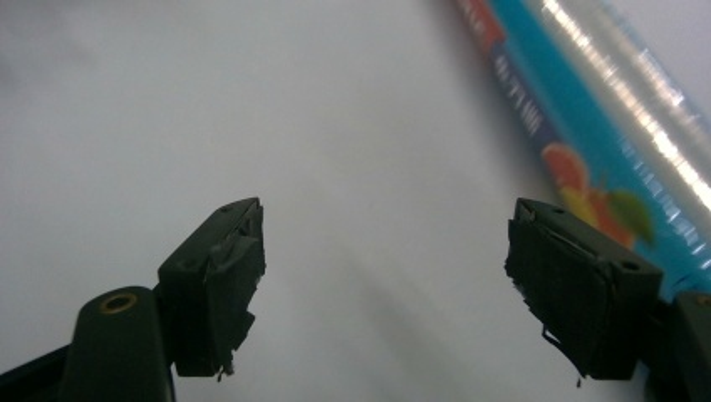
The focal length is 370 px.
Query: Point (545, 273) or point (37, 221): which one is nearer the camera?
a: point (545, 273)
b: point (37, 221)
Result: a
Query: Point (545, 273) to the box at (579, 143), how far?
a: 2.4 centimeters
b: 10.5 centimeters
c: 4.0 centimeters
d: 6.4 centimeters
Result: b
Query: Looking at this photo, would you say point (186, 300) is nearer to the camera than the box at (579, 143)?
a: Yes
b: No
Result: a
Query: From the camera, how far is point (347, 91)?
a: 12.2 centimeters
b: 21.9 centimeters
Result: b
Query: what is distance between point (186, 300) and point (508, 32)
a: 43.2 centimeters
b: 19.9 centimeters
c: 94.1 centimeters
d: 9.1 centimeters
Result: b
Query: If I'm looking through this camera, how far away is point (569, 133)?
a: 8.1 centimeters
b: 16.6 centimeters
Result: b
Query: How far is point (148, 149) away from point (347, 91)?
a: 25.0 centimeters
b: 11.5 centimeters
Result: b
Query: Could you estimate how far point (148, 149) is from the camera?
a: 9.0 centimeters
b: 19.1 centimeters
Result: b
